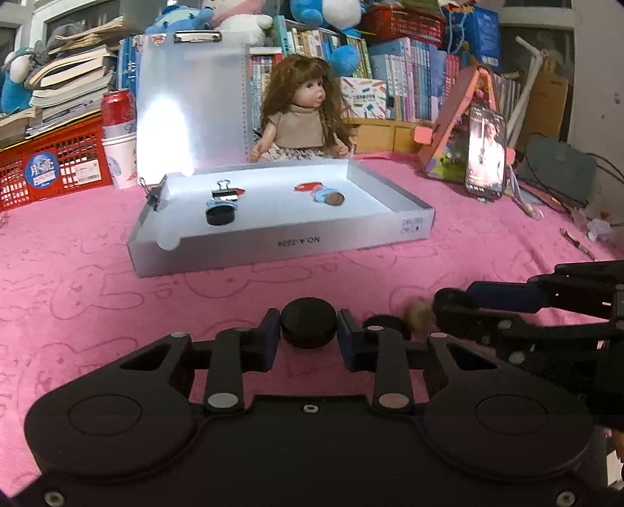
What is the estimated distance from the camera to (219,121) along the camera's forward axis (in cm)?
49.2

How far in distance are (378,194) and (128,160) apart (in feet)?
1.42

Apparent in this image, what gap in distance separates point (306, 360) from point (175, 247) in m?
0.14

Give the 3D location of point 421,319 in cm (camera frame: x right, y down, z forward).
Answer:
(7.5, 5.0, 18.2)

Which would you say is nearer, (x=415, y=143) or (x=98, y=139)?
(x=98, y=139)

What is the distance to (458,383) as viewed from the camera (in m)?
0.06

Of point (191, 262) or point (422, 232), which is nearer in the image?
point (191, 262)

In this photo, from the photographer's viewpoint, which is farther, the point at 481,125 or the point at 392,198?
the point at 481,125

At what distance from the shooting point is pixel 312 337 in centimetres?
12.5

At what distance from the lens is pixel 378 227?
27.5 centimetres

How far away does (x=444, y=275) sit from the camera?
0.817 feet

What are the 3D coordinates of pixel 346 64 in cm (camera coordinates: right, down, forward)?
(8.0, -39.7, 54.9)

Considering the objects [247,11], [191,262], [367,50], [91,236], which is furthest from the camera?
[367,50]

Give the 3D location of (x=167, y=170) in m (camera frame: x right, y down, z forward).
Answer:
(-0.253, -0.133, 0.464)

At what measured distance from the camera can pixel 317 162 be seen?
46.1 centimetres

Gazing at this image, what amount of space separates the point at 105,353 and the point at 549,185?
2.626ft

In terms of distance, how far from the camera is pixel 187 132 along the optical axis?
471mm

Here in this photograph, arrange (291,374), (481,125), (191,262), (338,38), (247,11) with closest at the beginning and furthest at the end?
1. (291,374)
2. (191,262)
3. (481,125)
4. (247,11)
5. (338,38)

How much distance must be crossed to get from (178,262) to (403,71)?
673 millimetres

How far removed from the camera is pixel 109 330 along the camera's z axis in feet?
0.56

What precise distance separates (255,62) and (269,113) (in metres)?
0.14

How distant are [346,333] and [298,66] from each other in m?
0.49

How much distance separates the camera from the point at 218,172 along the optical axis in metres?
0.42
